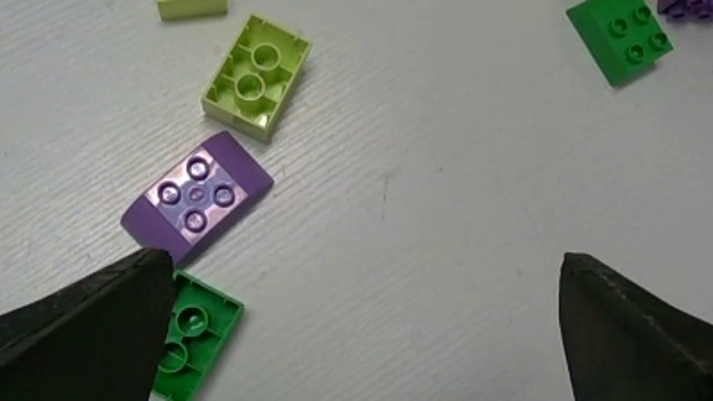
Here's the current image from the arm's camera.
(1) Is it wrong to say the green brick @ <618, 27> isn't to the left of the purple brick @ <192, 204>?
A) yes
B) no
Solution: B) no
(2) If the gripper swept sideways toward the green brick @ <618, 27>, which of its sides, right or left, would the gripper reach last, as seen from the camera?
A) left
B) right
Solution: B) right
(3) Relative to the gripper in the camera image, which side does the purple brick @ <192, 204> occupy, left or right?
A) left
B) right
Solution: A) left
